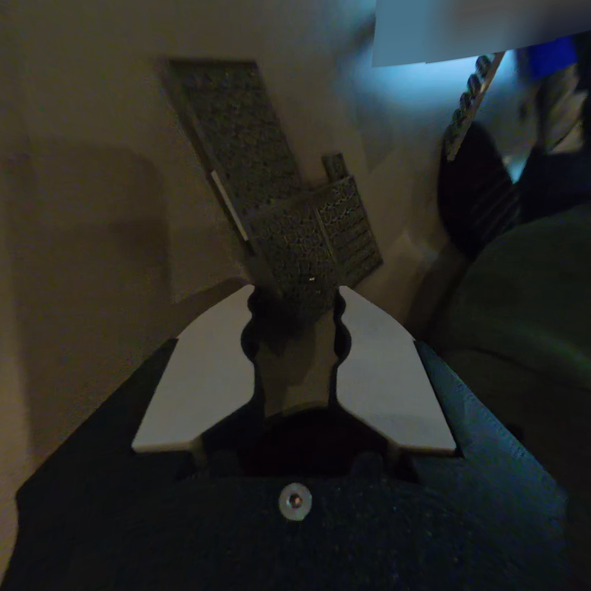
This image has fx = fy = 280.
What's the depth of the plates located at 284,227 in this frame? Answer in a sentence.
Answer: Its depth is about 14.6 centimeters.
The spot at pixel 74,245 is how far from the camera? Answer in a sentence.
Answer: It's roughly 10.4 centimeters from the lens.
Give me the depth of the spot at pixel 162,539. Answer in a sentence.
Answer: It's about 4.3 centimeters away.
